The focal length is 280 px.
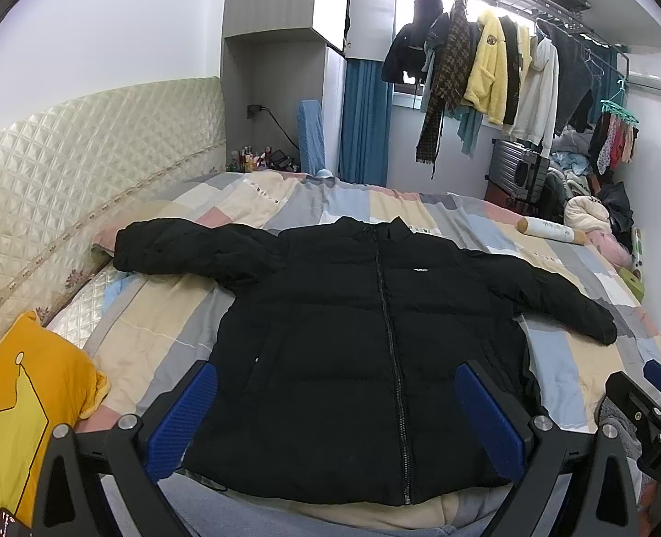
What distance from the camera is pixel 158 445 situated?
5.9cm

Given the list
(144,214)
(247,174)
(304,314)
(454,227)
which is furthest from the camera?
(247,174)

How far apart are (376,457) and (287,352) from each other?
0.204 meters

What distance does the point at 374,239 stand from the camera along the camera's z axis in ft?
2.318

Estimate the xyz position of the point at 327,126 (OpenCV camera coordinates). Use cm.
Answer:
(-2.1, -89.0, 160.8)

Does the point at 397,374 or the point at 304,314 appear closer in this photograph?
the point at 397,374

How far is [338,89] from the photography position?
5.515 feet

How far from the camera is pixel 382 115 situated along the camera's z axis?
2.016m

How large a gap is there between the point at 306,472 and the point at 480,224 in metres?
0.951

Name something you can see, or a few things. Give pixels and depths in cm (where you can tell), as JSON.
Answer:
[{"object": "quilted headboard", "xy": [63, 171]}, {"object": "yellow pillow", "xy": [22, 414]}, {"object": "black puffer jacket", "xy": [338, 336], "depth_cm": 42.8}]

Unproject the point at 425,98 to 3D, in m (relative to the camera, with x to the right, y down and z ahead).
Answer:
(0.580, -1.063, 1.451)

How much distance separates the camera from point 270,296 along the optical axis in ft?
1.672

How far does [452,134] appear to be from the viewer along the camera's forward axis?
6.753ft

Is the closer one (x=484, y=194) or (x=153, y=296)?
(x=153, y=296)

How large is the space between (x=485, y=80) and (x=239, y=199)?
4.307 ft

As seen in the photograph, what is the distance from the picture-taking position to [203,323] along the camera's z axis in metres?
0.475

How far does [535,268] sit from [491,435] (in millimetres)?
682

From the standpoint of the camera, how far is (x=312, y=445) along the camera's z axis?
0.274 metres
